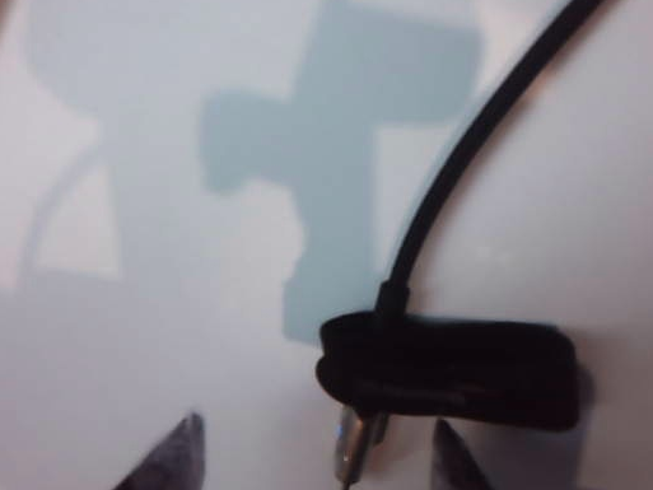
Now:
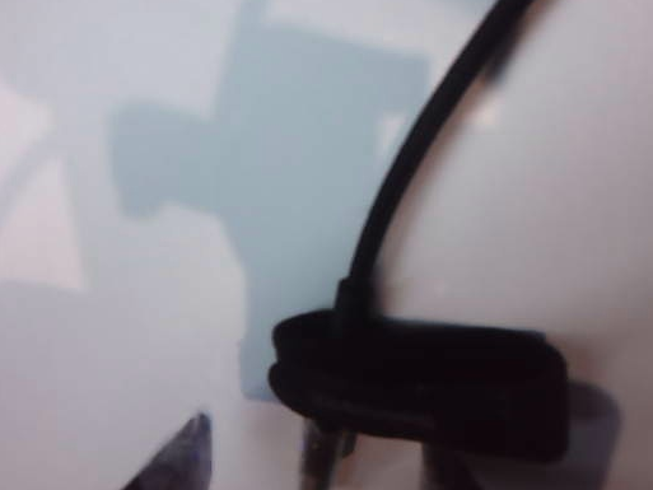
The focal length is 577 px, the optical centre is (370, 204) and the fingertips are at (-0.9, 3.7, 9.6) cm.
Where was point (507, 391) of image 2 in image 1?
[522, 372]
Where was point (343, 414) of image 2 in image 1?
[382, 397]
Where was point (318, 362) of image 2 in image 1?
[360, 351]
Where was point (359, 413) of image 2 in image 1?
[398, 394]
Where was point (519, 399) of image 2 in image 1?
[532, 378]
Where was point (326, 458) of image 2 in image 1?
[361, 443]
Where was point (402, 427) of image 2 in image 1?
[434, 405]
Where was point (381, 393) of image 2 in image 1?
[414, 378]
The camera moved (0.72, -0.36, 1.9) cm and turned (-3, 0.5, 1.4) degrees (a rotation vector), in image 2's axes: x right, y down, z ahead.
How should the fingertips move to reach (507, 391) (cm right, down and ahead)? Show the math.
In image 1: (522, 372)
Lens distortion: small
With the camera's turn undone = (522, 372) rotated by (3, -0.5, -1.4) degrees = (518, 336)
Disparity in y = 336 - 391 = -55 px
Pixels from centre = 336 - 204 = 132 px
Depth = (focal length · move down - pixels from centre · move ahead) / disparity = (577 · (-0.36) - 132 · 1.9) / (-55) = (-207.72 - 250.8) / (-55) = -458.52 / (-55) = 8.3 cm
Right of the camera = (x - centre x) · depth / focal length = (507 - 370) · 8.3 / 577 = 2.0 cm
Down from the camera = (y - centre y) · depth / focal length = (391 - 204) · 8.3 / 577 = 2.7 cm
From the fingertips = (right, down, depth) - fingertips = (2.0, 2.7, 8.3) - (-0.9, 3.7, 9.6) = (2.9, -1.0, -1.3) cm
Is that point where the fingertips would close? maybe
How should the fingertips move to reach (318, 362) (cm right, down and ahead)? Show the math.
In image 1: (360, 351)
Lens distortion: small
With the camera's turn undone = (360, 351) rotated by (3, -0.5, -1.4) degrees = (358, 320)
Disparity in y = 320 - 362 = -42 px
Pixels from centre = 320 - 204 = 116 px
Depth = (focal length · move down - pixels from centre · move ahead) / disparity = (577 · (-0.36) - 116 · 1.9) / (-42) = (-207.72 - 220.4) / (-42) = -428.12 / (-42) = 10.2 cm
Right of the camera = (x - centre x) · depth / focal length = (318 - 370) · 10.2 / 577 = -0.9 cm
Down from the camera = (y - centre y) · depth / focal length = (362 - 204) · 10.2 / 577 = 2.8 cm
From the fingertips = (right, down, depth) - fingertips = (-0.9, 2.8, 10.2) - (-0.9, 3.7, 9.6) = (0.0, -0.9, 0.6) cm
Is that point where the fingertips would close? maybe
